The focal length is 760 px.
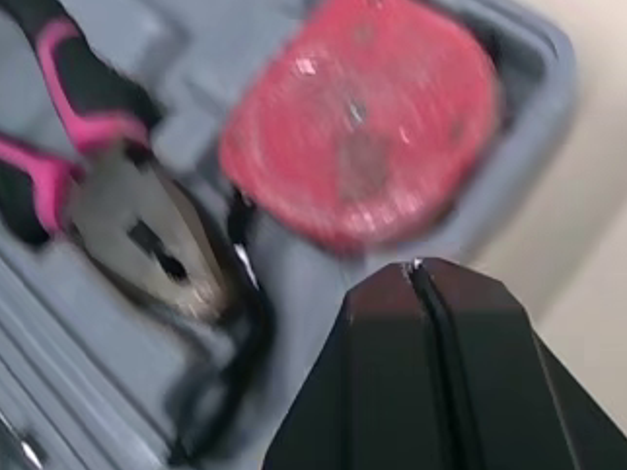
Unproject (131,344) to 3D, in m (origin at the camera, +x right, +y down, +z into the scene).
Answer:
(-0.042, 0.025, 0.176)

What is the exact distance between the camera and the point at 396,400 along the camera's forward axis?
6.5 centimetres

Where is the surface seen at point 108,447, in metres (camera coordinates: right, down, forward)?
(-0.046, 0.047, 0.170)

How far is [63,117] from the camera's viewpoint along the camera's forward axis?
0.195m

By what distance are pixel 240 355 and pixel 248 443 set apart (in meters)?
0.019

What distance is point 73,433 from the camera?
17.2 cm

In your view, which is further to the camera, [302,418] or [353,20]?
[353,20]

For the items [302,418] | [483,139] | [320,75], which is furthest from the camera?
[320,75]

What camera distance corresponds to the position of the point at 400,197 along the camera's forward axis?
0.154 m

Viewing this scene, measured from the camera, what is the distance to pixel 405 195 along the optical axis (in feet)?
0.504

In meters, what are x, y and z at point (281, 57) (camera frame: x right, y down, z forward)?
(-0.008, -0.042, 0.178)

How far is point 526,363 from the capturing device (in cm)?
6.9

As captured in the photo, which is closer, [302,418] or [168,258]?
[302,418]

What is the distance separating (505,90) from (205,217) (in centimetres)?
7.4

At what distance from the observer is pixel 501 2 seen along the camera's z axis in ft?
0.524

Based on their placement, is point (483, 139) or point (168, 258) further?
point (168, 258)

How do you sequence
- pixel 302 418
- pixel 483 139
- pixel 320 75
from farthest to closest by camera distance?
1. pixel 320 75
2. pixel 483 139
3. pixel 302 418

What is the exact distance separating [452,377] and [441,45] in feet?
0.359

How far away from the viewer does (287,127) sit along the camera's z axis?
172 millimetres

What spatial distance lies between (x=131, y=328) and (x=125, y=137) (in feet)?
0.159

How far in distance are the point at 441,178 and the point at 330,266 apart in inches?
1.19

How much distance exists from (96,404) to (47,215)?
5.0 centimetres

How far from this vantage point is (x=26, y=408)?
0.179 meters
